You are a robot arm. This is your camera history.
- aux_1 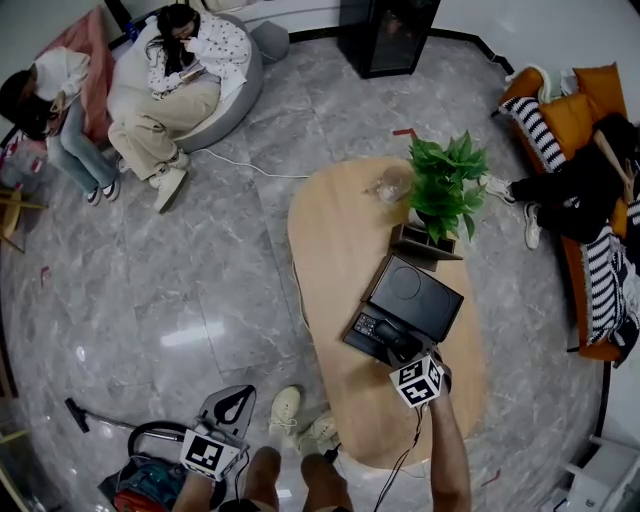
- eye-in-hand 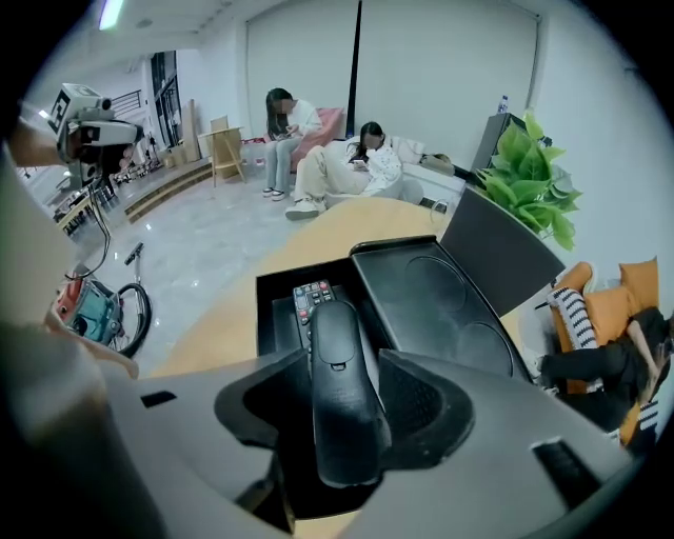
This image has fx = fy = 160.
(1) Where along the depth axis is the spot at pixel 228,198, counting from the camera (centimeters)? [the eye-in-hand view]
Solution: 150.0 centimetres
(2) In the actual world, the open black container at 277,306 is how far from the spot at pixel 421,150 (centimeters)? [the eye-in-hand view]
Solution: 188.8 centimetres
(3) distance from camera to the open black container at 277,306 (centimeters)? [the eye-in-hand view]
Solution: 21.4 centimetres
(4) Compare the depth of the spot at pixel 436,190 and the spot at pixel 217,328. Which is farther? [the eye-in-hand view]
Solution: the spot at pixel 436,190
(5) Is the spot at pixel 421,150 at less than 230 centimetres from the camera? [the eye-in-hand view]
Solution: yes
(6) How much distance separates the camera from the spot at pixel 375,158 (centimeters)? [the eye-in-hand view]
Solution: 112.3 centimetres
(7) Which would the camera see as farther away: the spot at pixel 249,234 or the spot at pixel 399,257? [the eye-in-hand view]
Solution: the spot at pixel 249,234
